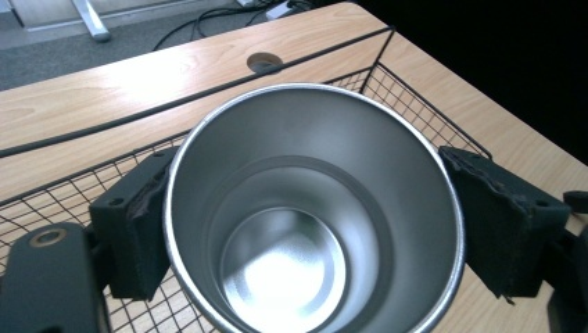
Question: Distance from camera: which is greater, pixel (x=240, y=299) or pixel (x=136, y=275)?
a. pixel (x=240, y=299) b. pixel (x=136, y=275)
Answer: a

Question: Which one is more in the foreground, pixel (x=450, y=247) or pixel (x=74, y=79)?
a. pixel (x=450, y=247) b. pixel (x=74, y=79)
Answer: a

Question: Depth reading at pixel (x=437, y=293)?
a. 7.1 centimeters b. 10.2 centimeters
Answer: a

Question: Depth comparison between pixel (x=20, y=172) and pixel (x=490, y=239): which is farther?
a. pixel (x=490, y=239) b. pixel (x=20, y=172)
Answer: b

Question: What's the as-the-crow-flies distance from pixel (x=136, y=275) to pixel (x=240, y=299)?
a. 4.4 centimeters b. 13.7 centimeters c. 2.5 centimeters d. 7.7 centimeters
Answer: a

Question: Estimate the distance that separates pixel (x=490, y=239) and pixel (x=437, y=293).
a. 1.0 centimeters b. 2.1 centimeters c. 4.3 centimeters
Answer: b

